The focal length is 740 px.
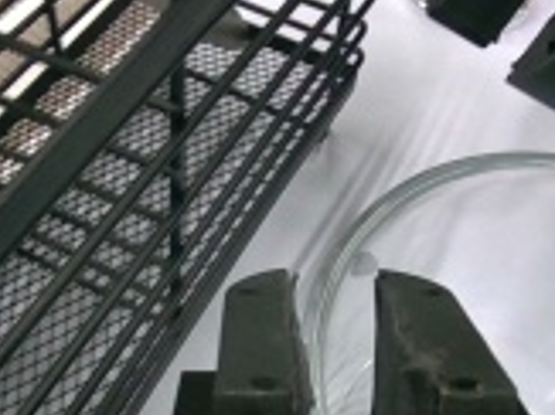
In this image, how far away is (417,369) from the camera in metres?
0.084

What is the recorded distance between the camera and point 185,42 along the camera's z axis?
0.321 feet

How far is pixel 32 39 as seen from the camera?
0.898 feet

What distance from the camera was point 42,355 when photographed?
0.627 feet

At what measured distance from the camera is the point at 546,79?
16.1 centimetres

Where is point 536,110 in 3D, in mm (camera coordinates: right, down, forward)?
(96, -35, 280)

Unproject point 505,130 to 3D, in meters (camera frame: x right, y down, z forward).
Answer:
(0.083, -0.027, 0.272)

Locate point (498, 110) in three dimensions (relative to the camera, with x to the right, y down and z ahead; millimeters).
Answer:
(82, -35, 278)

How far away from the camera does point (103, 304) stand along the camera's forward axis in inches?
4.70

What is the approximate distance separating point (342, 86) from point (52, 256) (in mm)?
98

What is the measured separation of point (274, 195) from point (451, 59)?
0.128m

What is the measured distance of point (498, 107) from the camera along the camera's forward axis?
27.8cm

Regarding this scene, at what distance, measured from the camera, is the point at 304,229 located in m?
0.233

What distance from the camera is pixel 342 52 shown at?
219 mm
